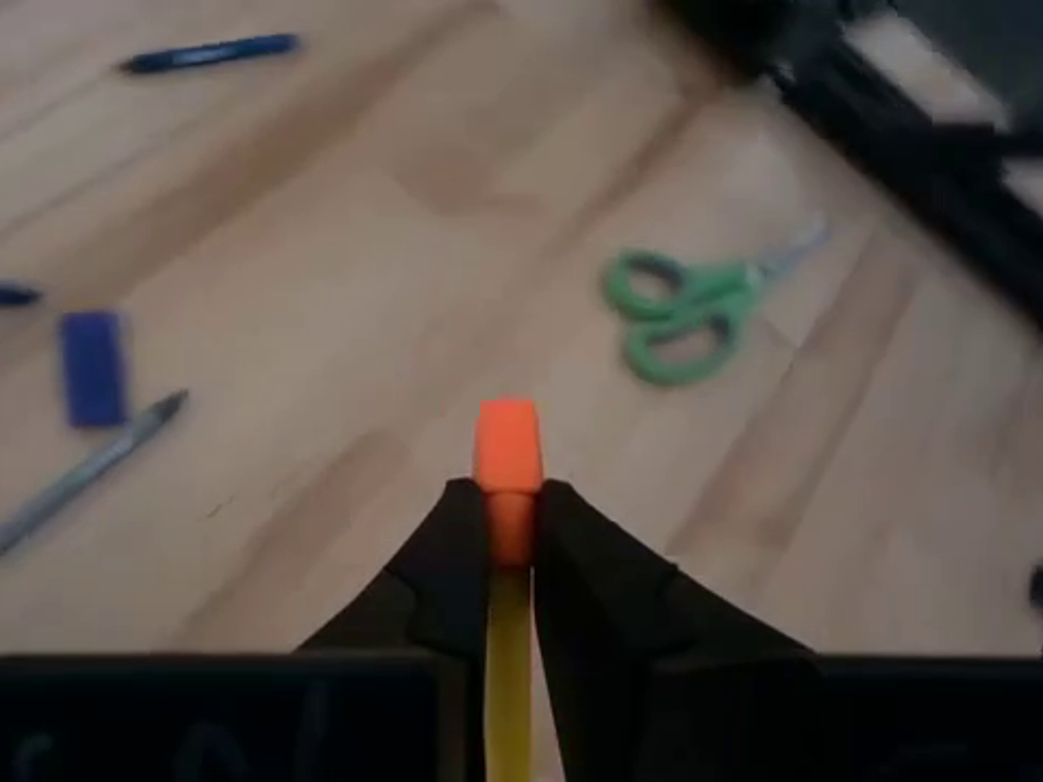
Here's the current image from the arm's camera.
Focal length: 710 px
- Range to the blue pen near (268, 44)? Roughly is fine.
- 35 cm
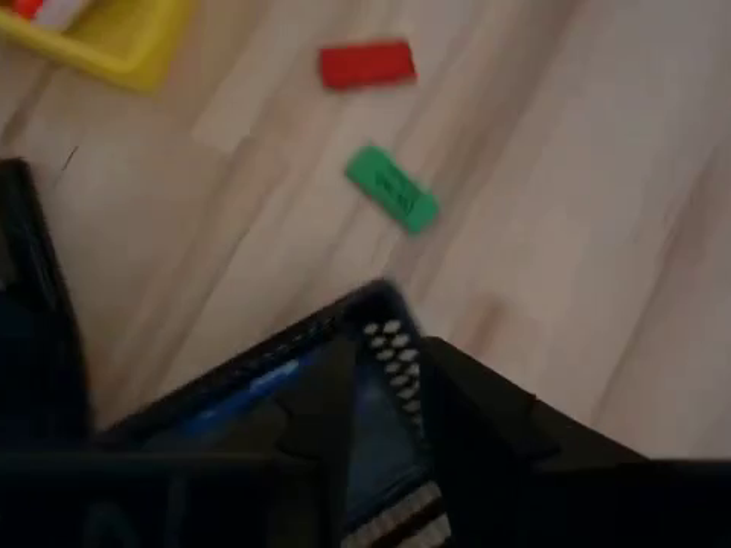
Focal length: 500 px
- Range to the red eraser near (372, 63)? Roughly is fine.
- 25 cm
